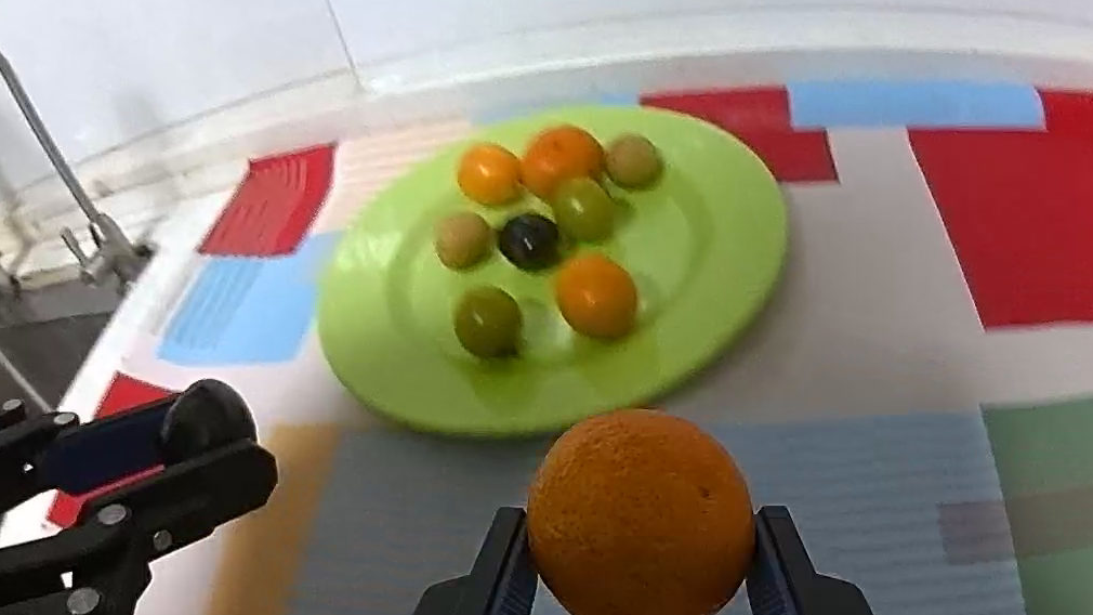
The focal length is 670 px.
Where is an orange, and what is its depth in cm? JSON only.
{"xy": [640, 507], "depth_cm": 10.0}
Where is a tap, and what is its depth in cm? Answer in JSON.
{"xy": [117, 258], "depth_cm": 38.9}
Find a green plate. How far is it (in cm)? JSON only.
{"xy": [699, 243], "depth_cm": 29.0}
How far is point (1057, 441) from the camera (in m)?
0.21
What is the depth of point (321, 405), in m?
0.27
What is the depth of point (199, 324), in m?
0.32
